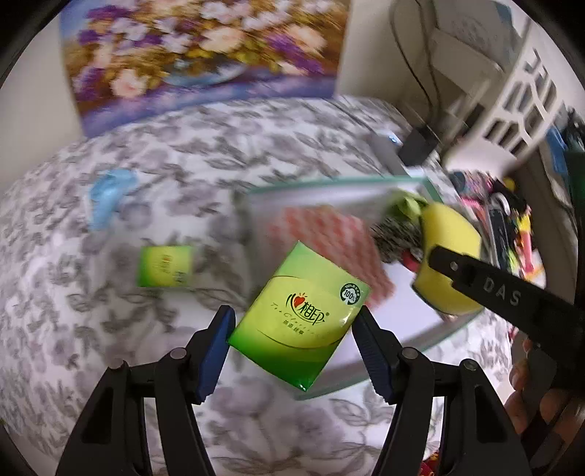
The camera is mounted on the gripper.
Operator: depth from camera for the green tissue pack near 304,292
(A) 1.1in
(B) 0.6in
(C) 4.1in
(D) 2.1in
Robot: C
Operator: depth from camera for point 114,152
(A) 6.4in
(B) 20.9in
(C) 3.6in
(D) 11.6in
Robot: D
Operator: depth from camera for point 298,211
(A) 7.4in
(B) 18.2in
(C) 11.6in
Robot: A
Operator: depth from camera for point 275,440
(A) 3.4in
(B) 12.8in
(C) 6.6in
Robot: C
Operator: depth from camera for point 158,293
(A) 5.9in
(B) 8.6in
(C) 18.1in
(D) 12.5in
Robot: B
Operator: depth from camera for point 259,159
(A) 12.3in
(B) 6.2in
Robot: A
